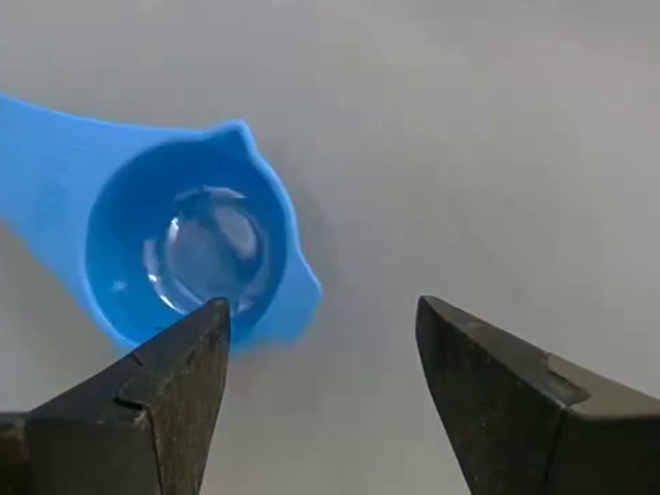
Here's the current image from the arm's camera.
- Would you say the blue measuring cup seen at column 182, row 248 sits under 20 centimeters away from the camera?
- yes
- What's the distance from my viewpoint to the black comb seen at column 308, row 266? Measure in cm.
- The camera can't see the black comb from here.
